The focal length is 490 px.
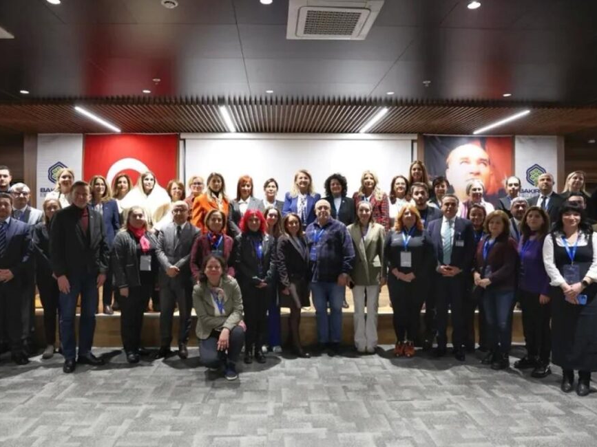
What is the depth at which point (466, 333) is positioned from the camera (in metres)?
4.61

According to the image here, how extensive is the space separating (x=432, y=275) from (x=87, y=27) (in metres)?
3.69

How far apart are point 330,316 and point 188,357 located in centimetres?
139

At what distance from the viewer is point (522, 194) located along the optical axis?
9.55 meters

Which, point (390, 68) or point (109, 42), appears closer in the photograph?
point (109, 42)

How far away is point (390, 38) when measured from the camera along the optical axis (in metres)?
4.35

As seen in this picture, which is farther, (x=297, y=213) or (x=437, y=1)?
(x=297, y=213)

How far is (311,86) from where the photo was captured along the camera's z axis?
19.7 feet

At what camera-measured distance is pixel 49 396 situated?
3510mm

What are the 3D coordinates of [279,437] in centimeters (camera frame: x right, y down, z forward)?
(-11, 125, 286)

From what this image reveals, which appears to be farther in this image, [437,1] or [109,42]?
[109,42]

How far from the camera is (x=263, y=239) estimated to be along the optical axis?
4.48 m

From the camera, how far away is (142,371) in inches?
162

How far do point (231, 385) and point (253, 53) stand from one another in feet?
10.1

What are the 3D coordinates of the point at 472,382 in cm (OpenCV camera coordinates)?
(136, 125, 386)

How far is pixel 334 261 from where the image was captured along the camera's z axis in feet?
15.0

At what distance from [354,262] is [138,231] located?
2.02 metres

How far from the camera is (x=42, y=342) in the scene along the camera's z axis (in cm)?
484

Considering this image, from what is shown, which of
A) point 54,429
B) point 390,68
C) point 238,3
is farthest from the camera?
point 390,68

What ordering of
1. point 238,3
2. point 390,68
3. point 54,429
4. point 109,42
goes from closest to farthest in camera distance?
point 54,429 → point 238,3 → point 109,42 → point 390,68

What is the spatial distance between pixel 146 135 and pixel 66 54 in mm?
4660

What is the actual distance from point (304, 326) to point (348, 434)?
6.81ft

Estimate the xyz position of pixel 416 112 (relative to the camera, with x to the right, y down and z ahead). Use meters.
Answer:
(1.81, -1.71, 7.57)
